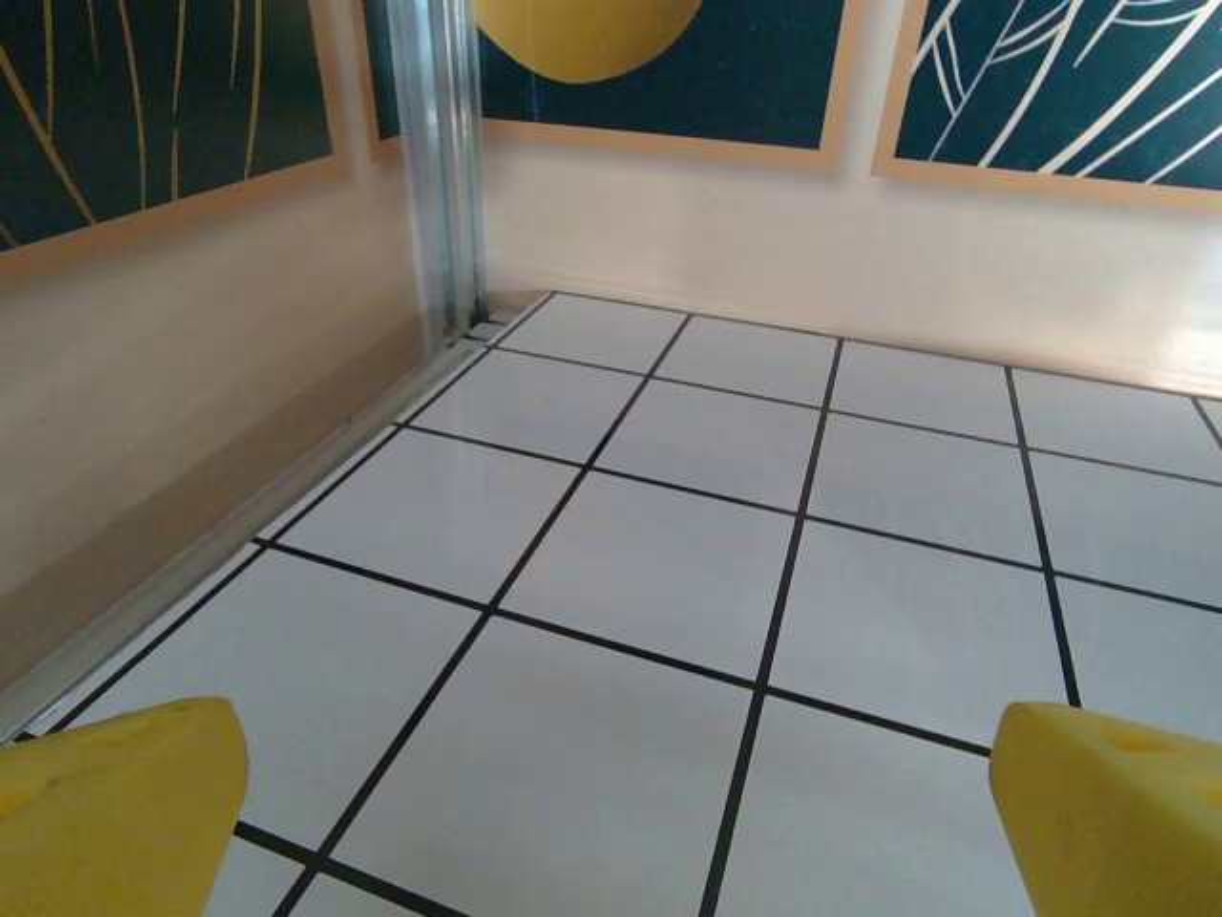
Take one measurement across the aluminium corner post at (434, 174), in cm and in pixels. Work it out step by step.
Physical size ≈ 5.0 cm
Opposite edges: (408, 177), (480, 169)
Size in pixels = √((480 − 408)² + (177 − 169)²) = 72 px
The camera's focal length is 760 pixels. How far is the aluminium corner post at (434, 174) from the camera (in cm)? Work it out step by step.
Depth = focal length × physical size / size in pixels = 760 × 5.0 / 72 = 52.8 cm
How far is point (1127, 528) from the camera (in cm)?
33.0
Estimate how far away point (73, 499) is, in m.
0.310
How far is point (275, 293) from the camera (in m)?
0.397
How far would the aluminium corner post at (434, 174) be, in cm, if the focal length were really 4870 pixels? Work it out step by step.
Depth = focal length × physical size / size in pixels = 4870 × 5.0 / 72 = 338.2 cm
